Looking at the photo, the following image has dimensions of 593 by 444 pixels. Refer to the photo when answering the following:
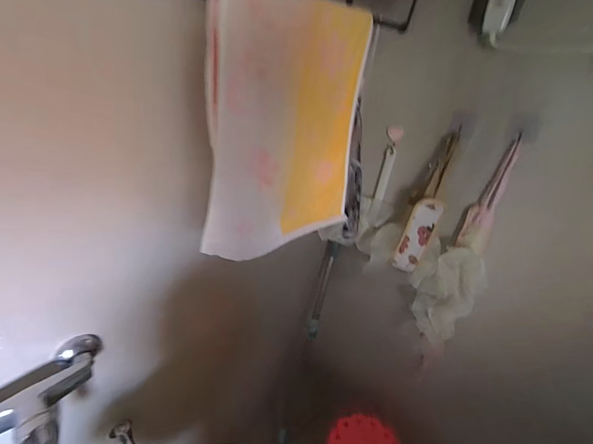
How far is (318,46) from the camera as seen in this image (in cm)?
44.3

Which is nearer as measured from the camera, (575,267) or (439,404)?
(575,267)

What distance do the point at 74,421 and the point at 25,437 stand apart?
315mm

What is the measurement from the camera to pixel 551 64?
2.098ft

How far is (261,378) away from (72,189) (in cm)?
90.3

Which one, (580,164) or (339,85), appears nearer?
(339,85)

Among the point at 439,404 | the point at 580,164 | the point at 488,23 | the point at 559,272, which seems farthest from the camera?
the point at 439,404

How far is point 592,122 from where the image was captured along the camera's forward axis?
0.693 metres

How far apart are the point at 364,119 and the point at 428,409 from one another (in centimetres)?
118.9

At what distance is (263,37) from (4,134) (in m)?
1.094

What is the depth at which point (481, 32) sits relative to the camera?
0.643 metres

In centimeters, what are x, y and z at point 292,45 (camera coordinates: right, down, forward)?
(-0.6, -23.3, 40.3)

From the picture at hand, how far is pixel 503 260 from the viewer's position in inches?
41.74

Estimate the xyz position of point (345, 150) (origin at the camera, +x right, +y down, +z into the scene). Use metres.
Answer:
(0.091, -0.136, 0.589)

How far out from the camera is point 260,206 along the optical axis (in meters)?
0.479

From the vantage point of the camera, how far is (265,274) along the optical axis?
1098 millimetres

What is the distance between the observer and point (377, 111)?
2.796 feet

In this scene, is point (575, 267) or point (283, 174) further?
point (575, 267)

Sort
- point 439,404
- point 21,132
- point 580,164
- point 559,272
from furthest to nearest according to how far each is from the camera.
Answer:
point 439,404, point 21,132, point 559,272, point 580,164

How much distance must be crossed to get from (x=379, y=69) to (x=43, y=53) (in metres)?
1.020

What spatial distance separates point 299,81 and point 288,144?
0.297 ft

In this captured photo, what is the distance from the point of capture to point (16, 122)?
959 mm

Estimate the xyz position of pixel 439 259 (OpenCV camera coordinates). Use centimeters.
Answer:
(36.0, 9.6, 80.8)
